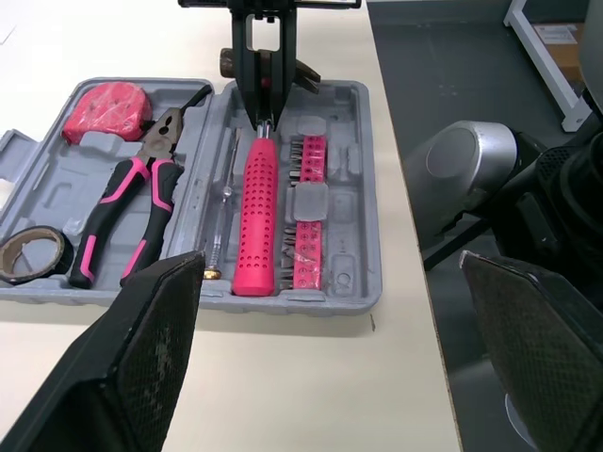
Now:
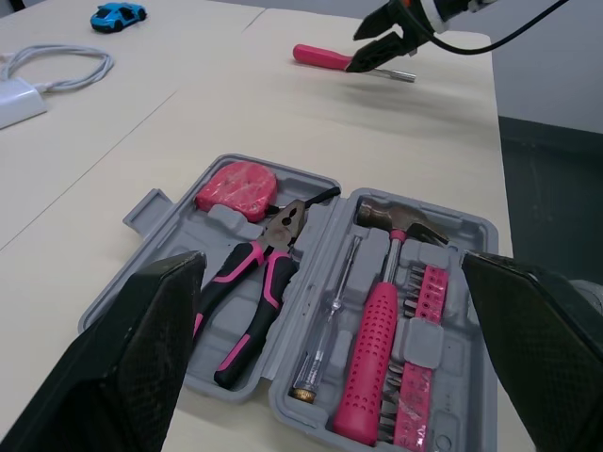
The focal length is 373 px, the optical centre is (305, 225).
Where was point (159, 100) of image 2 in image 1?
out of view
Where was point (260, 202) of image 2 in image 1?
[132, 119]
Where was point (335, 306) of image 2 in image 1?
[226, 194]
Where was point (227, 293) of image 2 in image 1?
[120, 212]
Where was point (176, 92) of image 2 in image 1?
[15, 30]
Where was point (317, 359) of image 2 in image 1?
[217, 243]
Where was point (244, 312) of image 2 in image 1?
[139, 223]
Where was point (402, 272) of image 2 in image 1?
[285, 148]
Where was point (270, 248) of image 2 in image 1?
[152, 159]
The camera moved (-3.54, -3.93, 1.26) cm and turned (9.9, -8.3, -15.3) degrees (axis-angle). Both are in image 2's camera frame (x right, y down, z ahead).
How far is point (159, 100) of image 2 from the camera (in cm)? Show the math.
In image 1: out of view, so can't triangulate
Depth by eye ≈ 44.7 cm
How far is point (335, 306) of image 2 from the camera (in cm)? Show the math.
In image 1: (226, 194)
Lens distortion: small
Corrected for the turn = (226, 194) rotated by (-9.9, 8.3, 15.3) degrees = (283, 246)
Shift in y = 246 - 306 = -60 px
Pixels from centre = 246 - 225 = 21 px
Depth = (focal length · move down - pixels from centre · move ahead) / shift = (373 · (-3.93) - 21 · 1.26) / (-60) = (-1465.89 - 26.46) / (-60) = -1492.35 / (-60) = 24.9 cm
